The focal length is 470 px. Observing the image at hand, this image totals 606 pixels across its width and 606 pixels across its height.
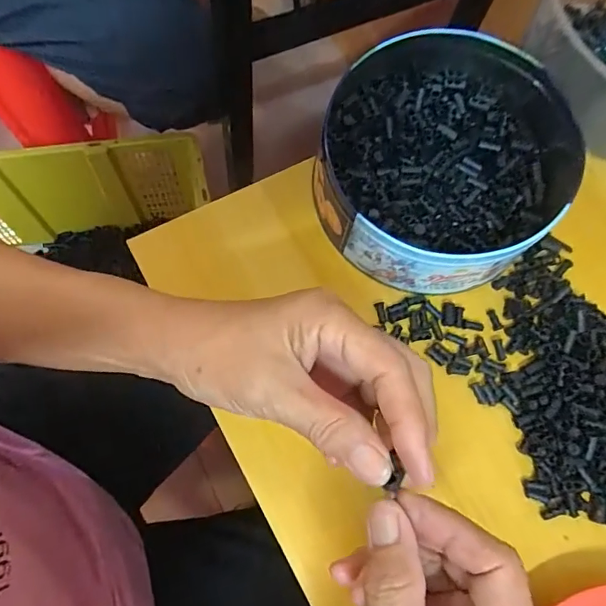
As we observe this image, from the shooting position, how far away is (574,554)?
0.33 meters

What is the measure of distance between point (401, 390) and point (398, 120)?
275mm

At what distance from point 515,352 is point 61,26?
1.775 ft

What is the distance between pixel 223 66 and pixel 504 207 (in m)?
0.35

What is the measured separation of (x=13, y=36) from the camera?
0.50 metres

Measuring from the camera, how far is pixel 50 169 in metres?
0.72

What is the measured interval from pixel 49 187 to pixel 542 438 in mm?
754

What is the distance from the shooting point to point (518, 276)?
37.9 centimetres

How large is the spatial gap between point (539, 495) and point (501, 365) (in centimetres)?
9.3

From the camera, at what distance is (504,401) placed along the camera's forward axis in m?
0.35

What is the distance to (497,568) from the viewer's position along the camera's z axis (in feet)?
0.59

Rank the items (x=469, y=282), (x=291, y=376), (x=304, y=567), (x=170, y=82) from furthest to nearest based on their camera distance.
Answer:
(x=170, y=82)
(x=469, y=282)
(x=304, y=567)
(x=291, y=376)

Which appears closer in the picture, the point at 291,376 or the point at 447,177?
the point at 291,376

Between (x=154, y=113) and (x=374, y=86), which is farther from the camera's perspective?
(x=154, y=113)

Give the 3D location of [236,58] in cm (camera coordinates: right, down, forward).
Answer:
(-7.4, -27.1, 51.8)

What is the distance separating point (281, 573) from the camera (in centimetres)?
44.1

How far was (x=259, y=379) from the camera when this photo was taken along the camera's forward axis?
19.8 centimetres

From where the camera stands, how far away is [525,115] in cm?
39.0

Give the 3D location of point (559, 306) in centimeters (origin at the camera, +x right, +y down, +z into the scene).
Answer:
(20.3, 0.3, 37.0)

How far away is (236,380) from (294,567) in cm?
18.7

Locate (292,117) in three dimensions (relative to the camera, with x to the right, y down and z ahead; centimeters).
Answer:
(-2.4, -43.3, 109.1)

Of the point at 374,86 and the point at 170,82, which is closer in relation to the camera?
the point at 374,86

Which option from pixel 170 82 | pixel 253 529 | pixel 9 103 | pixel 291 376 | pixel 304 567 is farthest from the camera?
pixel 9 103
